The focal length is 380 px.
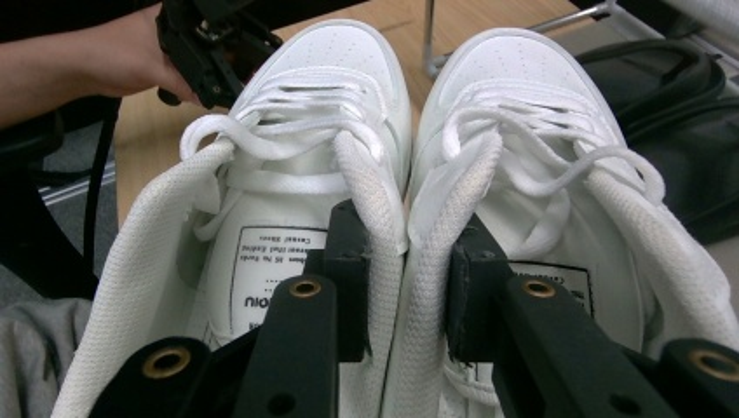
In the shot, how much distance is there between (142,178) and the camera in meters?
0.397

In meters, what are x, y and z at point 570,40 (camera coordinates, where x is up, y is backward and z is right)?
(0.202, -0.449, 0.243)

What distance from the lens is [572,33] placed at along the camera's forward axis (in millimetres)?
454

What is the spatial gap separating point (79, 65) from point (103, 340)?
0.336m

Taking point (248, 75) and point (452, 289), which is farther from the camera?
point (248, 75)

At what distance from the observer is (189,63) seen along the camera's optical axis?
0.287 metres

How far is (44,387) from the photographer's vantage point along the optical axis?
28.8 cm

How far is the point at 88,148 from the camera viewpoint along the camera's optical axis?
4.266 feet

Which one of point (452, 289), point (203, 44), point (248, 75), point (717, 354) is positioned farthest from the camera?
point (248, 75)

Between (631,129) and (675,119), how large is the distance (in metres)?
0.042

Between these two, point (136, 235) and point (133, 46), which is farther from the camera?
point (133, 46)

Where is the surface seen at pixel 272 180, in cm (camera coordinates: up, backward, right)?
(1.1, -13.9, -3.5)

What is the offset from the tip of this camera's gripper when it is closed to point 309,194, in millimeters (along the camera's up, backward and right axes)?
(14, -25, -30)

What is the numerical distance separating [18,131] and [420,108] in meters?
0.394

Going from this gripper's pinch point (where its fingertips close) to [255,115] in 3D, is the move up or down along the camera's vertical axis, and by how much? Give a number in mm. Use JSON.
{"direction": "up", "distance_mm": 44}

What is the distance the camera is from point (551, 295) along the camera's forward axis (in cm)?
7.0

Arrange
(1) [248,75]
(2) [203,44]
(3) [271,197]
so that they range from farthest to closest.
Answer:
(1) [248,75] > (2) [203,44] > (3) [271,197]

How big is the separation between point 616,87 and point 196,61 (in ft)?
1.236

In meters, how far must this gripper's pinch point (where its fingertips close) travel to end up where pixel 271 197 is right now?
0.054

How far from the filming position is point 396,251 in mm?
91

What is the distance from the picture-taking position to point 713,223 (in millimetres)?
277

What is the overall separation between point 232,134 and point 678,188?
0.338 meters

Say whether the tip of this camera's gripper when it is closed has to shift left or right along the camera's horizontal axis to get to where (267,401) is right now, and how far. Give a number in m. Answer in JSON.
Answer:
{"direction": "left", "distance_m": 0.022}

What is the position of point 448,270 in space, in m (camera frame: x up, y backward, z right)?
(-0.014, -0.087, 0.019)

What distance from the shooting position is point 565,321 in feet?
0.205

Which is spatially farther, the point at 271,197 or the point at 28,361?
the point at 28,361

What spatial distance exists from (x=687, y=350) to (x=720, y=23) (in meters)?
0.255
